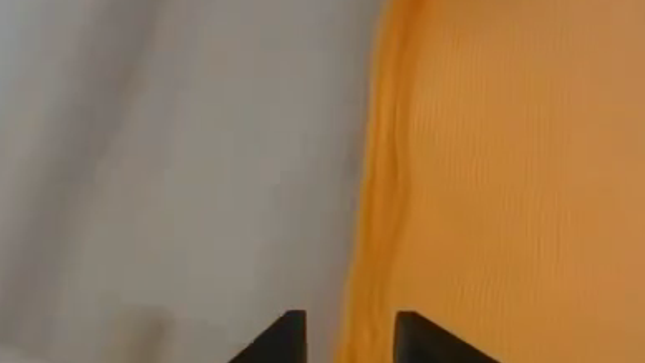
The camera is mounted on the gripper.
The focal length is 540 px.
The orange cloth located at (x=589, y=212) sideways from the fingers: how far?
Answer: 8.7 centimeters to the right.
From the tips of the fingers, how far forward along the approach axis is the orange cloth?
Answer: 8.4 centimeters.
